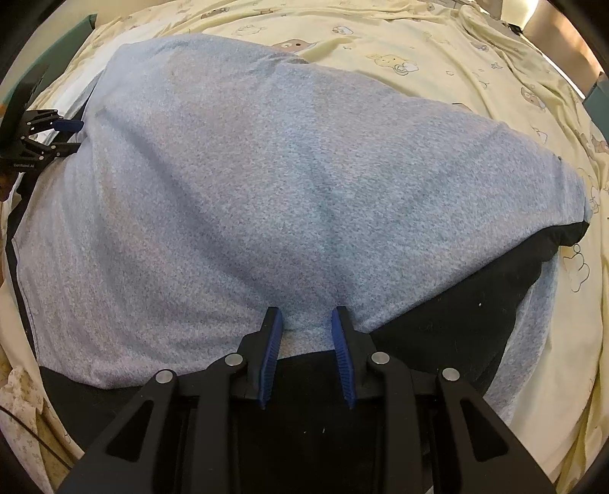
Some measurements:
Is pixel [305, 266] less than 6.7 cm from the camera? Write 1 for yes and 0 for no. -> 0
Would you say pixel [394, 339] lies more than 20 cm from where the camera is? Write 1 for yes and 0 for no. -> 0
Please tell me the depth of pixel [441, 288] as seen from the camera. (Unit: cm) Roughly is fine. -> around 11 cm
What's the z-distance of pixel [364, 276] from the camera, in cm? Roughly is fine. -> around 12 cm
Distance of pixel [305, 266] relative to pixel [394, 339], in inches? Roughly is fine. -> around 2 in
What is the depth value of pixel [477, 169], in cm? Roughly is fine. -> around 12 cm
